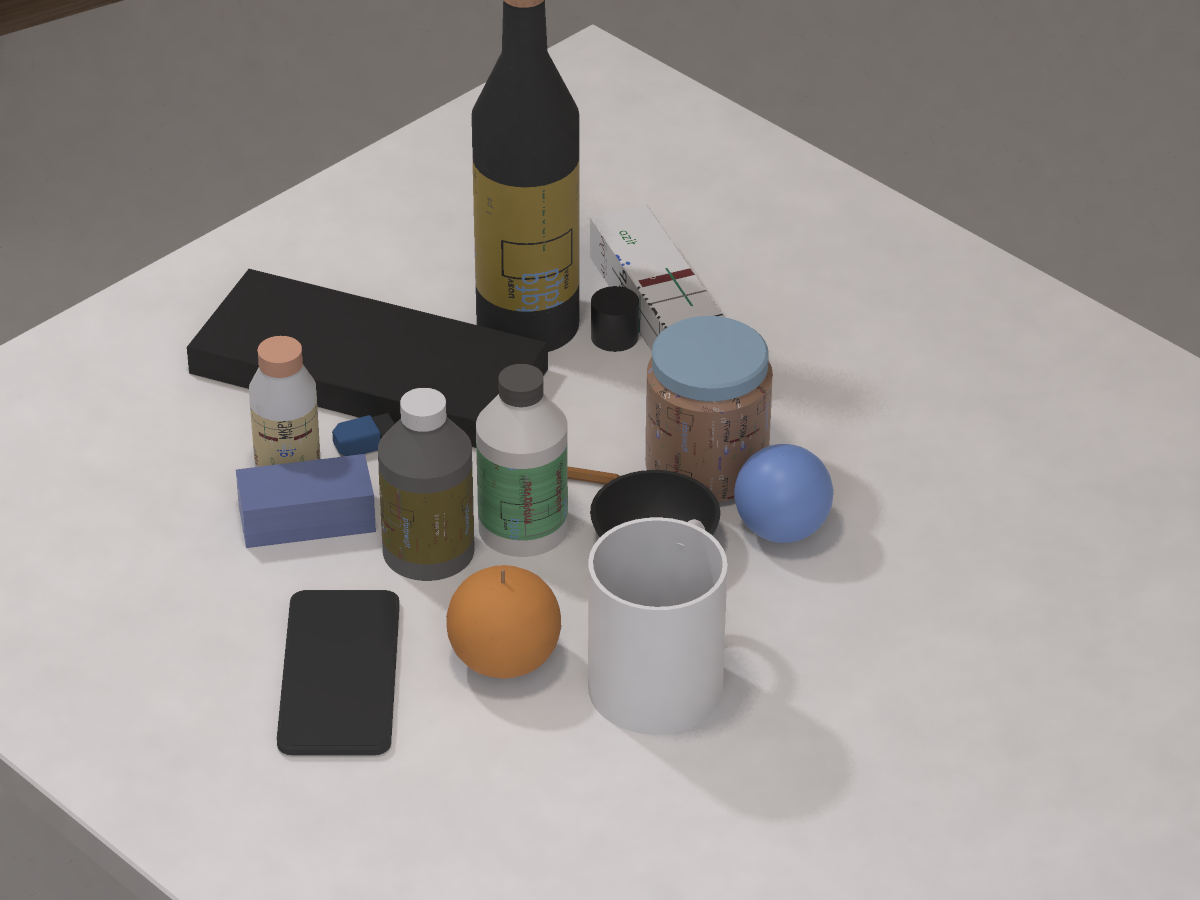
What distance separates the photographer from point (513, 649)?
2.217m

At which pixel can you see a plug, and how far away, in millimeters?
(361, 434), 2424 millimeters

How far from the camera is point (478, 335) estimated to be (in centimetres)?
249.6

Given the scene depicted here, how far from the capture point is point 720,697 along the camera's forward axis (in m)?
2.242

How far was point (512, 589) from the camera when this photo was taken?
222.3 cm

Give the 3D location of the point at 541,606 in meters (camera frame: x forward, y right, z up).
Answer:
(2.225, -0.038, -0.101)

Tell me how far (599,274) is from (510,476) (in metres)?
0.333

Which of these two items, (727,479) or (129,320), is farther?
(129,320)

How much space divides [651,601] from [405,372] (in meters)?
0.308

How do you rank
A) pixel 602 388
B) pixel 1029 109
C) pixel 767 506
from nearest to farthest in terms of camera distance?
pixel 767 506, pixel 602 388, pixel 1029 109

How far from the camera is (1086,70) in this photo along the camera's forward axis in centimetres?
404.9

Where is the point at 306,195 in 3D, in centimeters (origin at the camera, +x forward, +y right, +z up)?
(267.3, -22.7, 19.7)

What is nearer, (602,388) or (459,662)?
(459,662)

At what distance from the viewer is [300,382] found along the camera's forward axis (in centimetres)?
235.4

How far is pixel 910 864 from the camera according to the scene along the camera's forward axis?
6.997ft

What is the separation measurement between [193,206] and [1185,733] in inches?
73.53

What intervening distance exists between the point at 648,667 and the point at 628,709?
4.2 cm

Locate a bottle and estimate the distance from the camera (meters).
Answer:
[426,490], 2.280 meters

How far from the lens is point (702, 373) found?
2.335 m
